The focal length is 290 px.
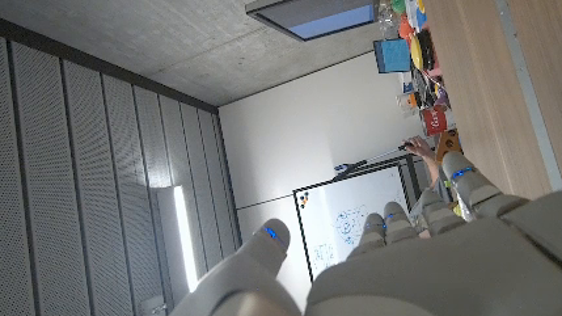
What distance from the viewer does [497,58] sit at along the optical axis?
0.248 metres

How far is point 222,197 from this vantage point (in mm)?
2479

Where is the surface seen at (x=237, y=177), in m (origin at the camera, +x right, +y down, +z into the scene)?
(-0.356, 0.162, 2.623)

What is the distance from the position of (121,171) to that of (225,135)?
1.072 metres

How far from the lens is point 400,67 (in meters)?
1.658

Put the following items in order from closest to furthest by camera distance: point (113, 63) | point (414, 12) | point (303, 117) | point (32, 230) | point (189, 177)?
point (414, 12) → point (32, 230) → point (113, 63) → point (189, 177) → point (303, 117)

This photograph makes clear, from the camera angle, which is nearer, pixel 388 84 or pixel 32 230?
pixel 32 230

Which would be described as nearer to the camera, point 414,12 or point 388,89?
point 414,12

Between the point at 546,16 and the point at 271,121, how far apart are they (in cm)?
240.3

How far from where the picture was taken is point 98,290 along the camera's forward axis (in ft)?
4.819

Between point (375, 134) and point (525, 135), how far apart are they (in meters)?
2.062

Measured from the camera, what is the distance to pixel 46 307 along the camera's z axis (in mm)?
1279

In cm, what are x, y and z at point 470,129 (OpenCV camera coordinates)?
(26.5, -3.7, 37.1)

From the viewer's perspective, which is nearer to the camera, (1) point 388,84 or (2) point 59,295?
(2) point 59,295

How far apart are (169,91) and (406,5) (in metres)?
1.792

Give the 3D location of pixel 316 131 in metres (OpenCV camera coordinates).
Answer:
(0.307, -0.197, 2.388)

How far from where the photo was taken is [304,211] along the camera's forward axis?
207.1cm

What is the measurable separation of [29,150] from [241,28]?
43.70 inches

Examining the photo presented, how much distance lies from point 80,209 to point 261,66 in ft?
4.429

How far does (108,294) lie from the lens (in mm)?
1496

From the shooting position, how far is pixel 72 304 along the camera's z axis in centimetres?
135.7

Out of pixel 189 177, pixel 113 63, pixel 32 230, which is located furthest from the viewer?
pixel 189 177

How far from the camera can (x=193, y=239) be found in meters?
2.076
